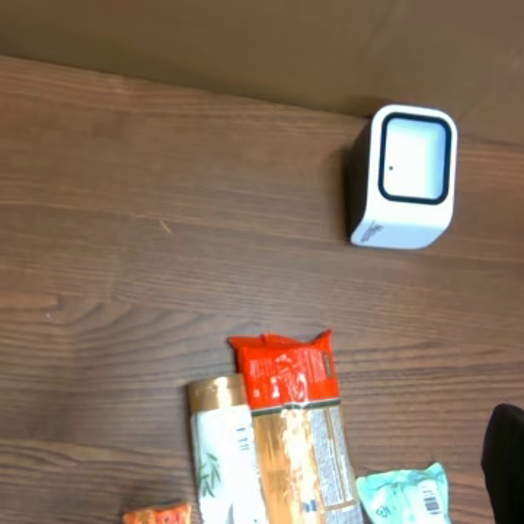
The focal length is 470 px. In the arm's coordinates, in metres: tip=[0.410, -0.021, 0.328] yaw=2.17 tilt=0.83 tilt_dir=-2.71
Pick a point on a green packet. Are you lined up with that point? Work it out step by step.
Green packet: at (403, 495)
Where the gripper would land if lowered straight down: (156, 436)
Error right in the picture ≈ 0.220 m
Error up in the picture ≈ -0.049 m
Picture right, in the arm's axes = (cos(yaw), sin(yaw)) = (cos(2.17), sin(2.17)) = (-0.564, 0.826)
Picture up, in the arm's axes = (-sin(yaw), cos(yaw)) = (-0.826, -0.564)
Move = error right × picture right + error up × picture up = 0.220 × (-0.564, 0.826) + (-0.049) × (-0.826, -0.564) = (-0.084, 0.209) m
New position = tip + move = (0.410, -0.021) + (-0.084, 0.209) = (0.326, 0.188) m
Distance to move = √((-0.084)² + 0.209²) = 0.225 m
Lined up (within 0.02 m)? 0.225 ≥ 0.02, so no
